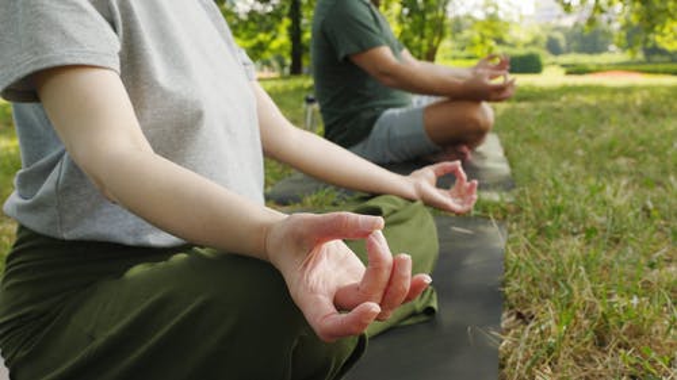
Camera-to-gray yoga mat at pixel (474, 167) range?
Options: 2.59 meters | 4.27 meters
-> 2.59 meters
